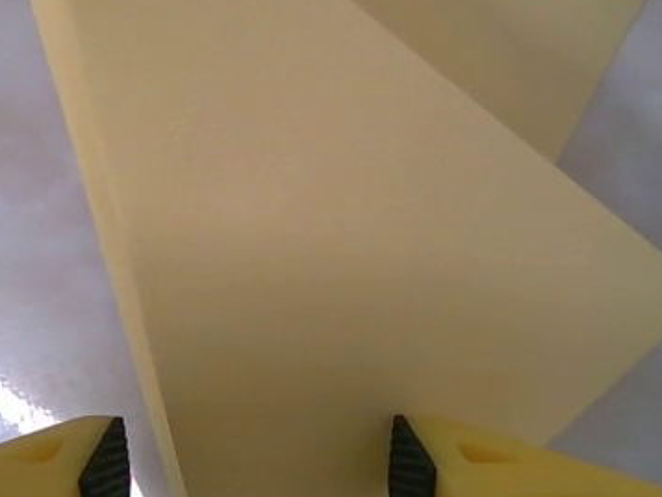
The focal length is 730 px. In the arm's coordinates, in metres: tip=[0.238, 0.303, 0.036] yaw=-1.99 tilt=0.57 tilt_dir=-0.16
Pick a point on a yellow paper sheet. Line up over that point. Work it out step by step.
Yellow paper sheet: pixel (340, 251)
Where the gripper would land: (281, 414)
Offset right in the image: about 0.010 m
Offset up in the image: about 0.025 m
Image right, in the arm's axes = (cos(yaw), sin(yaw)) = (cos(-1.99), sin(-1.99)) = (-0.407, -0.913)
Image up, in the arm's axes = (-sin(yaw), cos(yaw)) = (0.913, -0.407)
Move = offset right * image right + offset up * image up = 0.010 * (-0.407, -0.913) + 0.025 * (0.913, -0.407) = (0.019, -0.019) m
Goal = tip + move = (0.238, 0.303) + (0.019, -0.019) = (0.257, 0.284) m
Length of the move = sqrt(0.019^2 + (-0.019)^2) = 0.027 m
Lined up already (within 0.02 m)? 0.027 >= 0.02, so no
